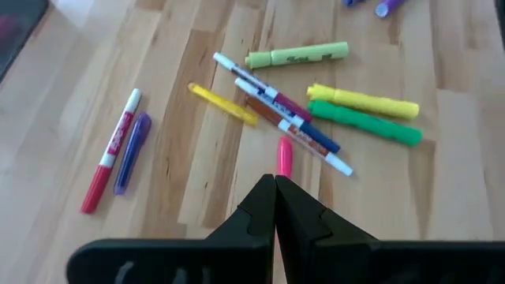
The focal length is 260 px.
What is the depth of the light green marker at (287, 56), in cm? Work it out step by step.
Actual size ≈ 12.2 cm
Edge pixels: (245, 61), (348, 49)
Size in the image = √((348 − 245)² + (61 − 49)²) = 104 px
Distance from the camera = focal length × actual size / size in the image = 260 × 12.2 / 104 = 30.5 cm
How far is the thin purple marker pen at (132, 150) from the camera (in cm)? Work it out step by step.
Actual size ≈ 8.6 cm
Edge pixels: (115, 194), (147, 114)
Size in the image = √((147 − 115)² + (194 − 114)²) = 86 px
Distance from the camera = focal length × actual size / size in the image = 260 × 8.6 / 86 = 26.0 cm
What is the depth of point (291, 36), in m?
0.322
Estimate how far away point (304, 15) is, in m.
0.335
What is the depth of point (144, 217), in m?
0.243
